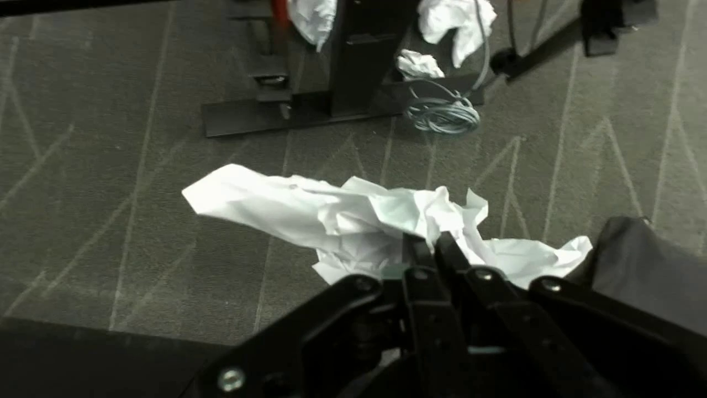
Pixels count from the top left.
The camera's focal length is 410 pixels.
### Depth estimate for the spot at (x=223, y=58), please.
Around 0.892 meters

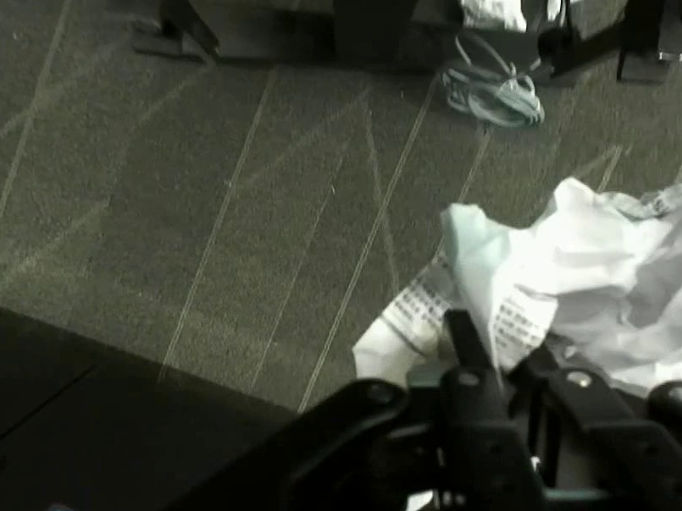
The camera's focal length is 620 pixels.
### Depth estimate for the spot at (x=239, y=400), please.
Around 0.941 meters

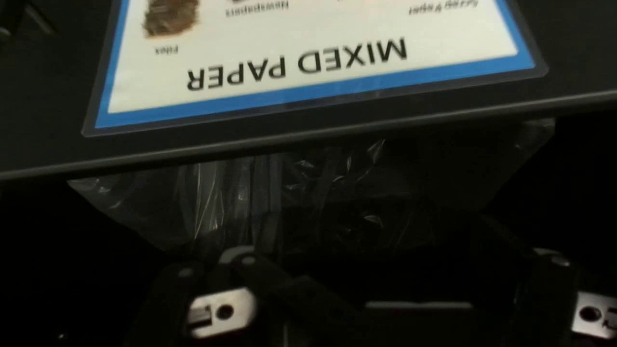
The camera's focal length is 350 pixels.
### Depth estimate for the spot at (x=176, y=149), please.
Around 0.220 meters

